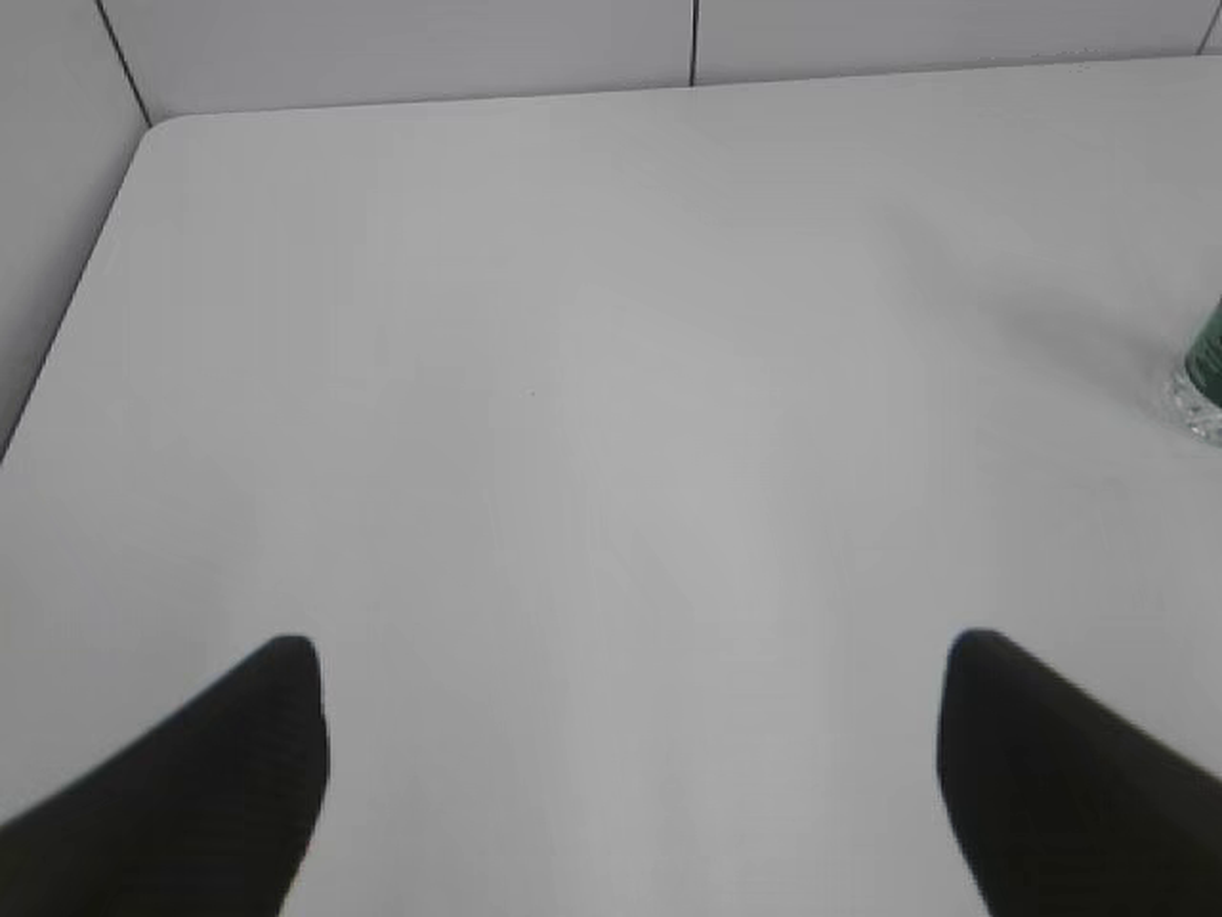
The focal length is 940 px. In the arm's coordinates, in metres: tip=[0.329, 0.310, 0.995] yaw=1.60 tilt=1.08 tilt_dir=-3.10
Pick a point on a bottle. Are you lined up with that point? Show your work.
Bottle: at (1203, 373)
Spot straight below the gripper: below the image
Offset right in the image ≈ 0.271 m
Offset up in the image ≈ 0.264 m
Image right, in the arm's axes = (cos(yaw), sin(yaw)) = (cos(1.60), sin(1.60)) = (-0.029, 1.000)
Image up, in the arm's axes = (-sin(yaw), cos(yaw)) = (-1.000, -0.029)
Move = offset right * image right + offset up * image up = 0.271 * (-0.029, 1.000) + 0.264 * (-1.000, -0.029) = (-0.272, 0.263) m
New position = tip + move = (0.329, 0.310) + (-0.272, 0.263) = (0.057, 0.573) m
Distance to move = sqrt((-0.272)^2 + 0.263^2) = 0.378 m
Lined up (within 0.02 m)? 0.378 >= 0.02, so no
